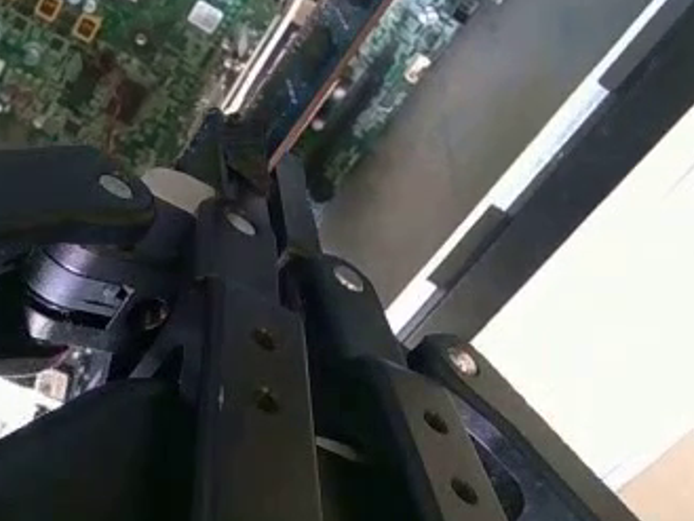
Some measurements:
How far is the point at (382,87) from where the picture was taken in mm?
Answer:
392 millimeters.
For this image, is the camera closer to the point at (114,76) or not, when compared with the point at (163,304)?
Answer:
No.
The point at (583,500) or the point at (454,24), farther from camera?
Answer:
The point at (454,24).
